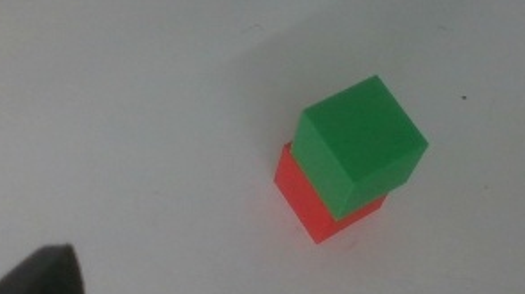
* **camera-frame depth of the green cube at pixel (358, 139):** 43cm
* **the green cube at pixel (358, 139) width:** 7cm
